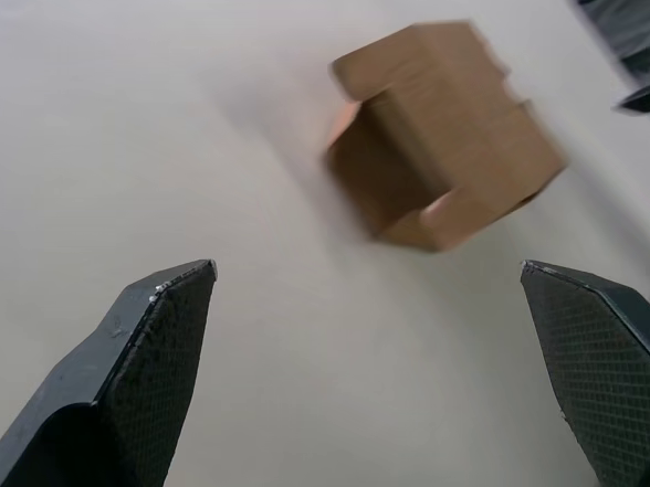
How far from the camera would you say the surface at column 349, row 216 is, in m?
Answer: About 0.220 m from the camera.
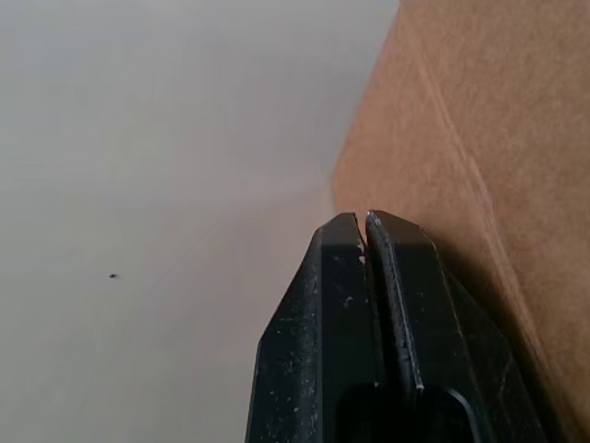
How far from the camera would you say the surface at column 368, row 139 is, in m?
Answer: About 0.117 m from the camera.
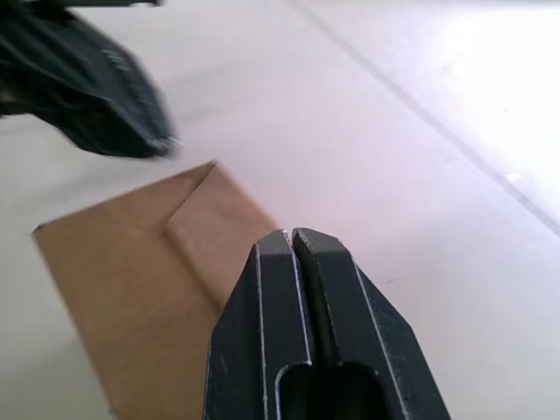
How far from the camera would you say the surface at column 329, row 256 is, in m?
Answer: About 0.077 m from the camera.
